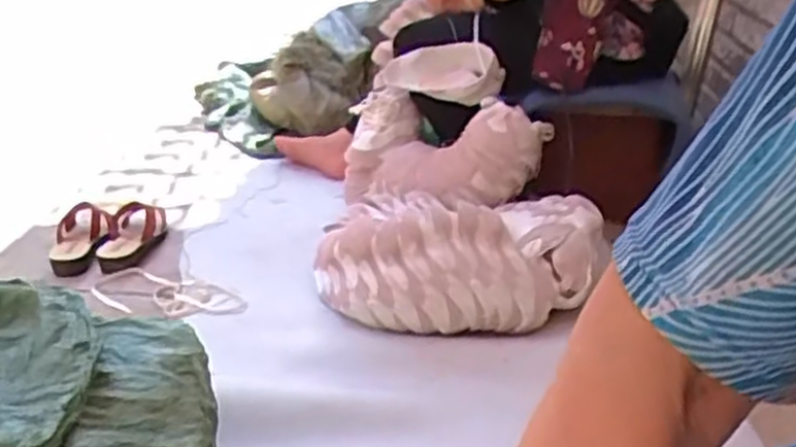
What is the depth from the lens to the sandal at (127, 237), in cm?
149.5
